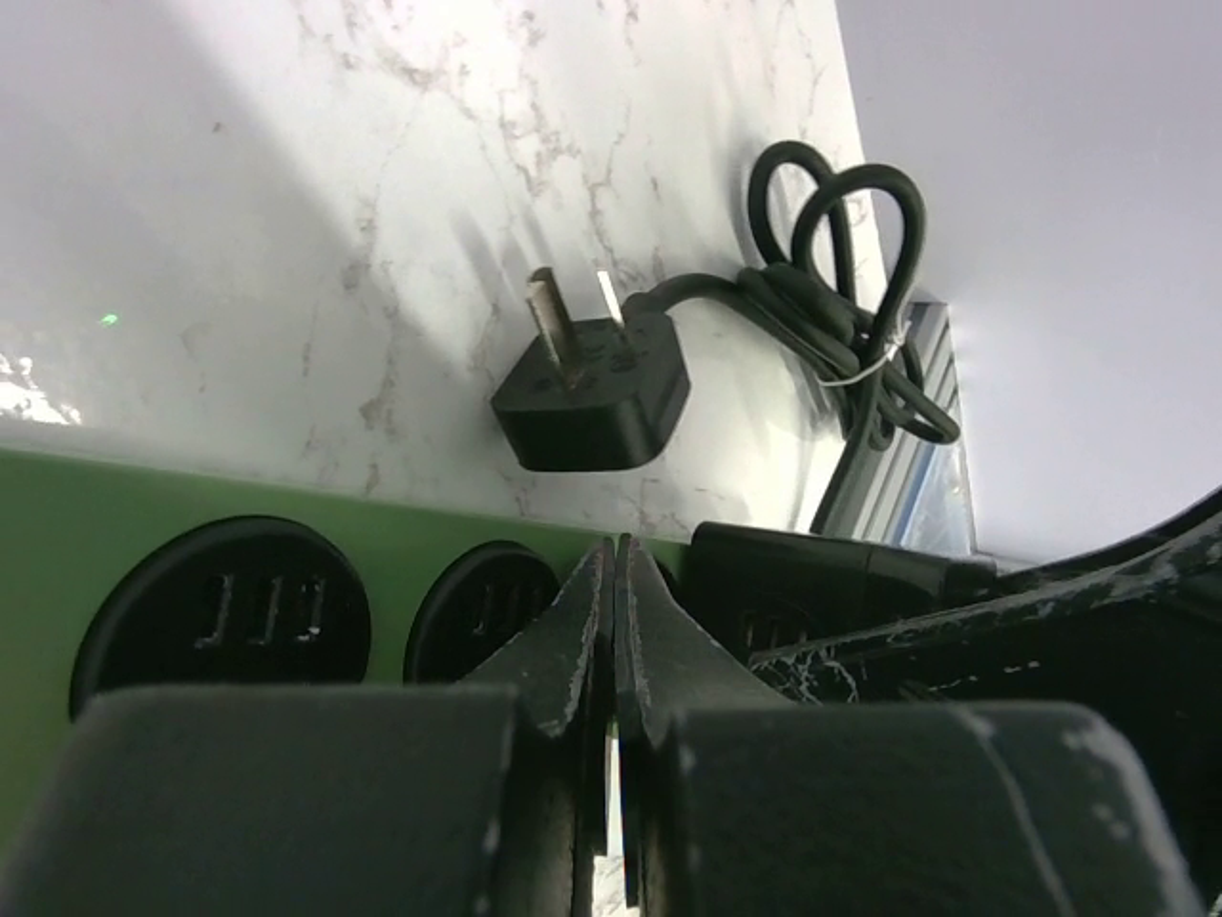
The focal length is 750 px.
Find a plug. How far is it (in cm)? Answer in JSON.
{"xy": [592, 400], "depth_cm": 14.5}
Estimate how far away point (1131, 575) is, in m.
0.111
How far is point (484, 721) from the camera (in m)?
0.033
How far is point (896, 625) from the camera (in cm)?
14.1
